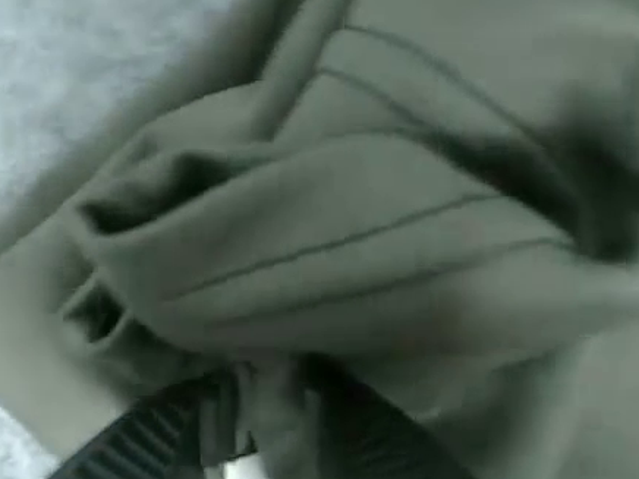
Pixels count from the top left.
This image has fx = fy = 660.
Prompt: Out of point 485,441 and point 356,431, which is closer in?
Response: point 356,431

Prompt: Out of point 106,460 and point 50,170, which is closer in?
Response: point 106,460

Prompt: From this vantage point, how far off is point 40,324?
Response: 0.125 m

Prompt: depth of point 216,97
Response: 0.118 m

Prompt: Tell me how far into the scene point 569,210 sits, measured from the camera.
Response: 0.122 m

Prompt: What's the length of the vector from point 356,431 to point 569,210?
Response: 0.055 m

